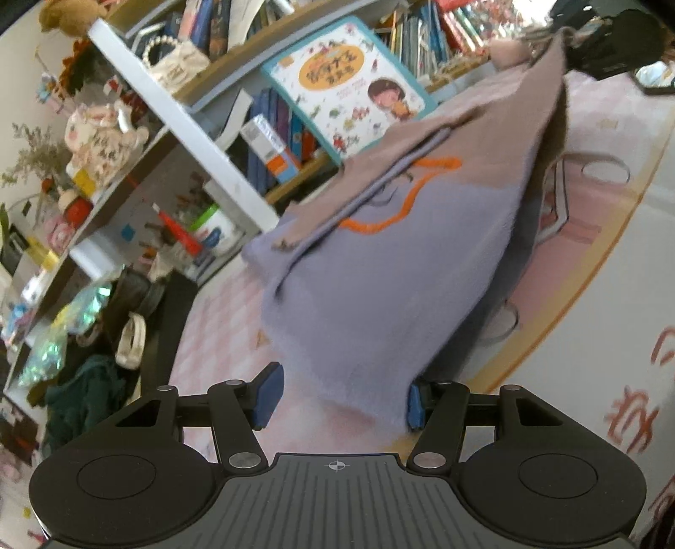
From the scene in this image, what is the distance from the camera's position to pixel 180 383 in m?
0.344

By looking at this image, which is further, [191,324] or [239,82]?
[239,82]

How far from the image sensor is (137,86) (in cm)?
39.8

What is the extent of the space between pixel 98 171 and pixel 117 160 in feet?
0.169

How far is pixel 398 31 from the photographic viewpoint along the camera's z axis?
0.530 m

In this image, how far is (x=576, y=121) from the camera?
0.725 ft

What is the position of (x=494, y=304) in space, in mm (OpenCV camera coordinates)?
(84, 7, 155)

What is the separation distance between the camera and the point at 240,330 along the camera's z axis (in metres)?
0.340

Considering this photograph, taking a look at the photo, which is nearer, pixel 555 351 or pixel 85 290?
pixel 555 351

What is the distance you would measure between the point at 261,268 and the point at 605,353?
360mm

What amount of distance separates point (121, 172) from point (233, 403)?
2.062 ft

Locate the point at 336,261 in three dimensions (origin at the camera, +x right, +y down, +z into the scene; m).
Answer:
(-0.002, -0.027, 0.288)

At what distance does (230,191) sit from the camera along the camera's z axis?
1.772ft

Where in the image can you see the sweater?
(380, 270)

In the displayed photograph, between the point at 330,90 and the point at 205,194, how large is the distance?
40.2 cm

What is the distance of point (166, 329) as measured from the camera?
45.1 centimetres

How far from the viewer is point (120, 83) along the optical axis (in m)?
0.428

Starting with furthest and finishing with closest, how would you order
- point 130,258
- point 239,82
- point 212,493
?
point 130,258, point 239,82, point 212,493
